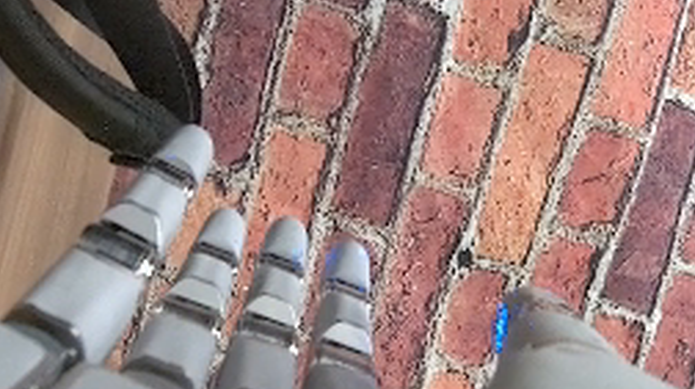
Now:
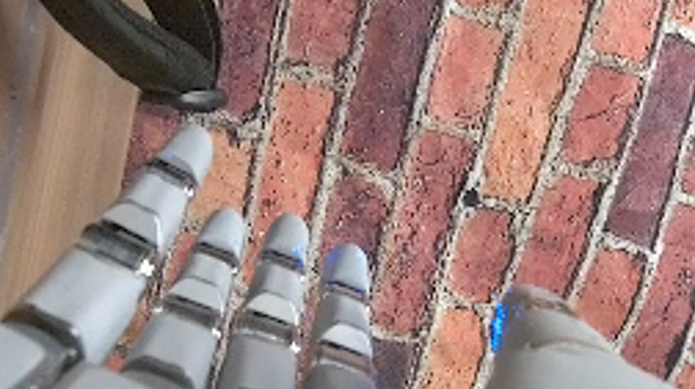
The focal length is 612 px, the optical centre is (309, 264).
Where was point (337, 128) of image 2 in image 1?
[329, 181]
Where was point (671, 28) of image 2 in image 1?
[671, 95]
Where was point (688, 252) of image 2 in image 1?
[686, 322]
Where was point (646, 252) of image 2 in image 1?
[644, 320]
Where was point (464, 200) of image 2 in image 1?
[458, 260]
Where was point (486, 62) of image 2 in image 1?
[483, 120]
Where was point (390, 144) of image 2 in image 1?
[382, 200]
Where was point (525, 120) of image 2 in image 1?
[522, 180]
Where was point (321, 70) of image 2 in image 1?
[313, 122]
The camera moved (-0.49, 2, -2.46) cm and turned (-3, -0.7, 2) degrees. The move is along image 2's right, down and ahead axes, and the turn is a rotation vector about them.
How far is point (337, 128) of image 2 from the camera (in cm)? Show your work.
Match in image 1: (329, 181)
Lens distortion: small, but non-square pixels can throw off triangulation
Estimated depth: about 58.3 cm
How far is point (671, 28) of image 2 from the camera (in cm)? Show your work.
Match in image 1: (671, 95)
Lens distortion: small, but non-square pixels can throw off triangulation
Estimated depth: about 58.0 cm
